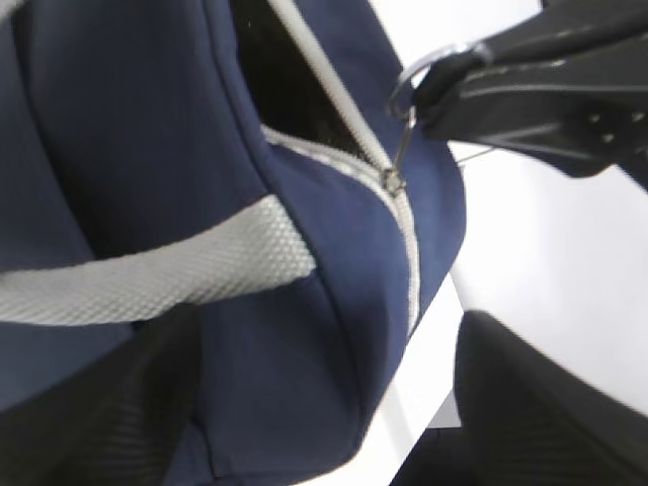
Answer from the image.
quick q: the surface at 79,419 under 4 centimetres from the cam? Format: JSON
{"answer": false}
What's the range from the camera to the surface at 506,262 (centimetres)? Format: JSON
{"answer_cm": 73.9}
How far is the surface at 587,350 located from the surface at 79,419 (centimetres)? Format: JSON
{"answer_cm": 78.6}
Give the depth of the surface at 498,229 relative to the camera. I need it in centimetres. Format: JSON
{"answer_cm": 73.3}
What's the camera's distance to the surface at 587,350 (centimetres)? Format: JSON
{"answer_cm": 72.1}
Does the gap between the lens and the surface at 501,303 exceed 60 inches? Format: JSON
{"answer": false}
